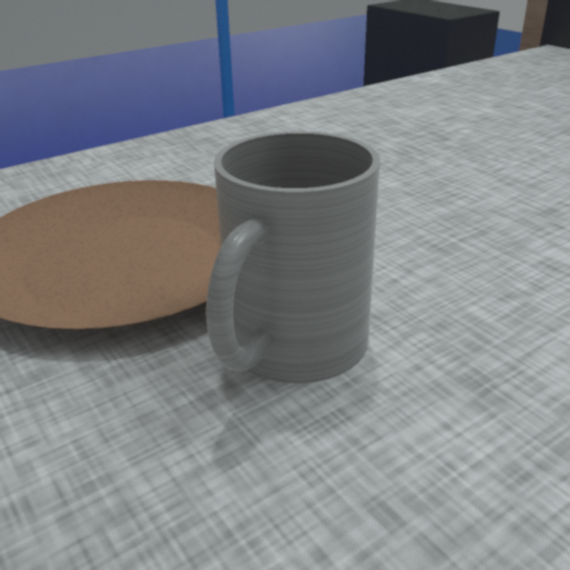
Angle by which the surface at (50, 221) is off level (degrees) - 22°
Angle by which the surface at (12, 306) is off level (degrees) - 23°
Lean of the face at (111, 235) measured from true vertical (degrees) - 90°
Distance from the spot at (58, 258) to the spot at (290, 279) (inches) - 7 inches
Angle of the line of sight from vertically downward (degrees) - 58°
